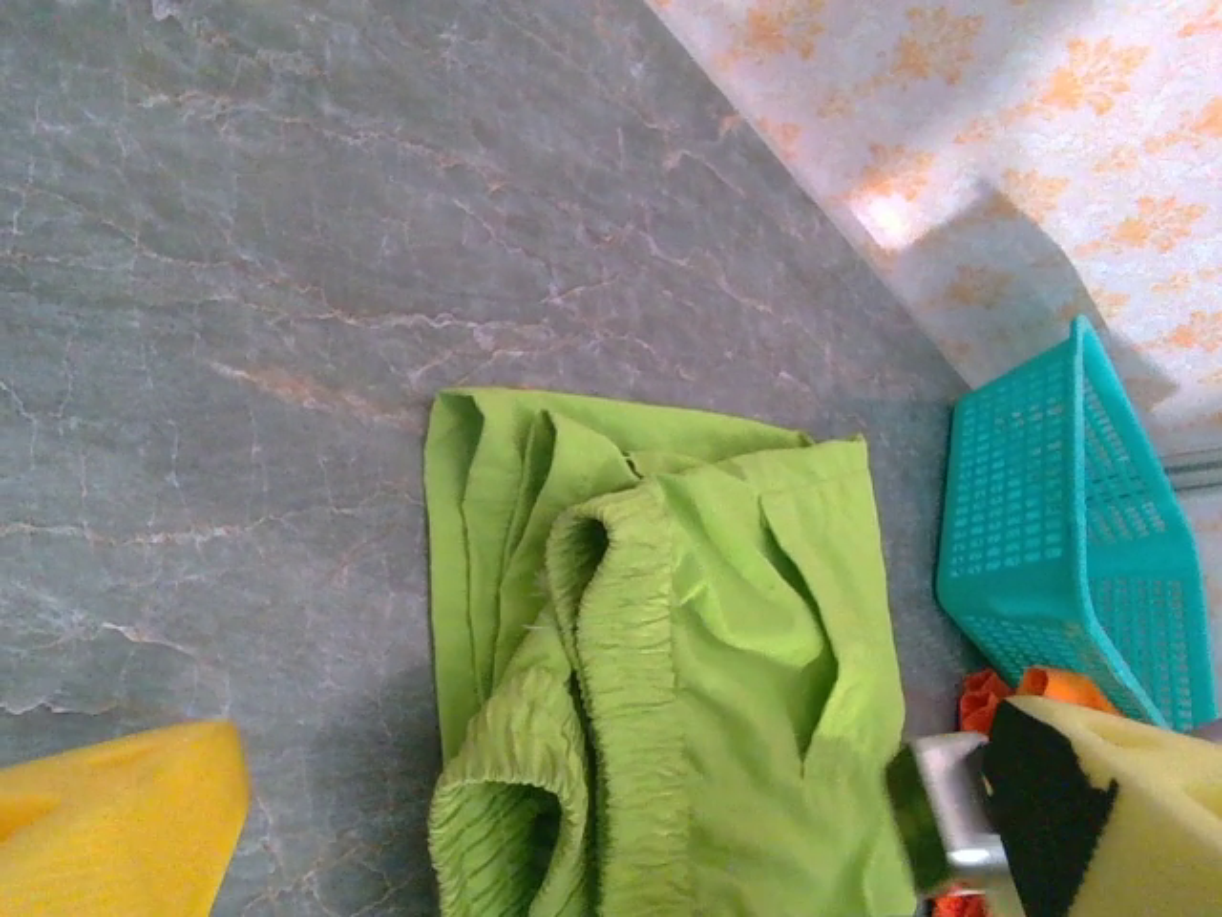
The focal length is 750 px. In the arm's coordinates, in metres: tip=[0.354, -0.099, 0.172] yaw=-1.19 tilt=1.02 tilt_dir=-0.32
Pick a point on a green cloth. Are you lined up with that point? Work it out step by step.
Green cloth: pixel (673, 705)
Going straight down, the gripper lands at: (190, 698)
Offset right in the image: about 0.146 m
Offset up in the image: about -0.007 m
Image right, in the arm's axes = (cos(yaw), sin(yaw)) = (cos(-1.19), sin(-1.19)) = (0.372, -0.928)
Image up, in the arm's axes = (-sin(yaw), cos(yaw)) = (0.928, 0.372)
Move = offset right * image right + offset up * image up = 0.146 * (0.372, -0.928) + (-0.007) * (0.928, 0.372) = (0.048, -0.138) m
New position = tip + move = (0.354, -0.099) + (0.048, -0.138) = (0.402, -0.237) m
Length of the move = sqrt(0.048^2 + (-0.138)^2) = 0.146 m
Lined up (within 0.02 m)? 0.146 >= 0.02, so no
